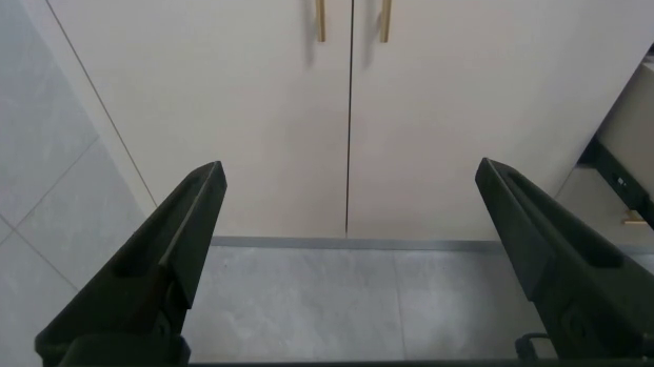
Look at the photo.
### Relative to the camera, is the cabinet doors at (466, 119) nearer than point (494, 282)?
yes

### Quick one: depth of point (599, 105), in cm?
52.1 centimeters

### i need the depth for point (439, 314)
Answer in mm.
789 millimeters

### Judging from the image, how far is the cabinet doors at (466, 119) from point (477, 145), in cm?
6.3 centimeters

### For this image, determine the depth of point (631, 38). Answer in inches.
17.6 inches

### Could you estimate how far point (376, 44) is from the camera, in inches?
18.5 inches

